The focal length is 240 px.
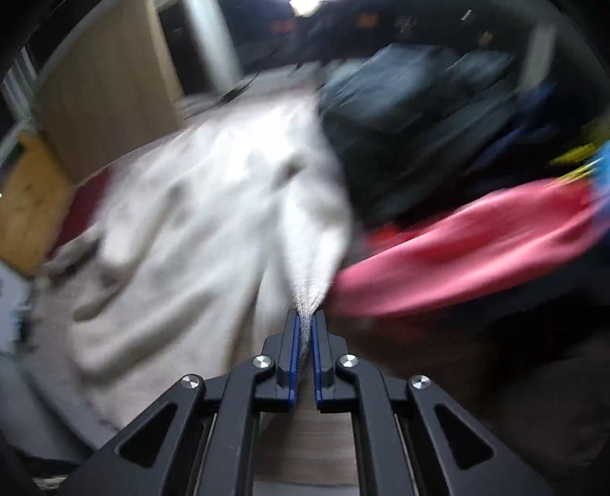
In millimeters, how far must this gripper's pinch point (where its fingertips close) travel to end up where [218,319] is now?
116

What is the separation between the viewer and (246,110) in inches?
16.10

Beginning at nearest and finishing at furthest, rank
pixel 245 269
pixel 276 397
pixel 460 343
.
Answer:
pixel 276 397, pixel 460 343, pixel 245 269

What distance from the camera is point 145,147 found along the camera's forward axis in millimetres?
438

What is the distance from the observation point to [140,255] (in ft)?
0.882

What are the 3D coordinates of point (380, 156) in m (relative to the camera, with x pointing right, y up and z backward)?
(0.064, 0.084, -0.178)

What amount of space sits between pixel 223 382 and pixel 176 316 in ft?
0.590

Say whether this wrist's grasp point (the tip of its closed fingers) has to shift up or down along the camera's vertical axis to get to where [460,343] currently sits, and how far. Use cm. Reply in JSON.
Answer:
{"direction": "down", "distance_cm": 4.2}

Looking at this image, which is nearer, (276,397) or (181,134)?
(276,397)

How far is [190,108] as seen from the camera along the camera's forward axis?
0.482 m

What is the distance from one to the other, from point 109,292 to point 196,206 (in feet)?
0.612

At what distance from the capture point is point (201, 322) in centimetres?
21.0

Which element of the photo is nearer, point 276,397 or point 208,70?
point 276,397

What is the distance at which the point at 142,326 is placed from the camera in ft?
0.697

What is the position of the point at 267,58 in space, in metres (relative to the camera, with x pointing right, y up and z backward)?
(-0.090, 0.480, -0.413)

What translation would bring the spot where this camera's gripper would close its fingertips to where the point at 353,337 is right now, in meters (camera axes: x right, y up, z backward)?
(0.039, -0.031, -0.055)

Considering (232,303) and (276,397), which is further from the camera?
(232,303)

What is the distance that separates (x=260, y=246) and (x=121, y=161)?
54.3 cm

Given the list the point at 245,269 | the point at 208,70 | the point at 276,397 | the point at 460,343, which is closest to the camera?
the point at 276,397

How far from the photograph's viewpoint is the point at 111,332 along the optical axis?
0.708 ft

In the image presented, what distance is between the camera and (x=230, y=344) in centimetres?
19.3

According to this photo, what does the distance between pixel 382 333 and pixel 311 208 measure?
0.120m

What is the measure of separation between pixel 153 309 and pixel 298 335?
21.6cm

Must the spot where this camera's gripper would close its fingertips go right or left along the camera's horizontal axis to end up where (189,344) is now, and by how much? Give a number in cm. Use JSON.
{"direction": "left", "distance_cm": 11.5}

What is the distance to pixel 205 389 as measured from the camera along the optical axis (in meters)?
0.063

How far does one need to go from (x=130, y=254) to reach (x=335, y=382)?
0.334 meters

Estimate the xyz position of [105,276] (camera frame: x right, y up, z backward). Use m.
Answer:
(-0.300, -0.031, -0.258)
